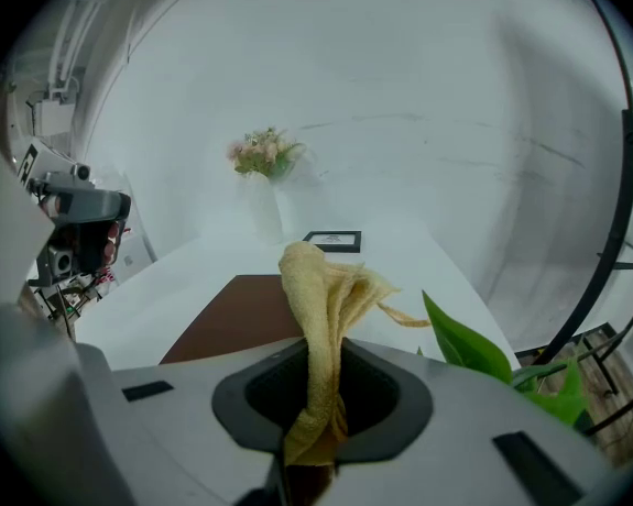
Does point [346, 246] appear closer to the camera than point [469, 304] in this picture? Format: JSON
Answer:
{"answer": false}
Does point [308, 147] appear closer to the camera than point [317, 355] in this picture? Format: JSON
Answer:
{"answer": false}
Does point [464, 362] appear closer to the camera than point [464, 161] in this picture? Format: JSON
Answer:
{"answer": true}
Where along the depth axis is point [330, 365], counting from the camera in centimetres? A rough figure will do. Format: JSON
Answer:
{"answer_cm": 8}
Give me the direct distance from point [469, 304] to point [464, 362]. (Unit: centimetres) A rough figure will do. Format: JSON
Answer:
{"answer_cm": 19}
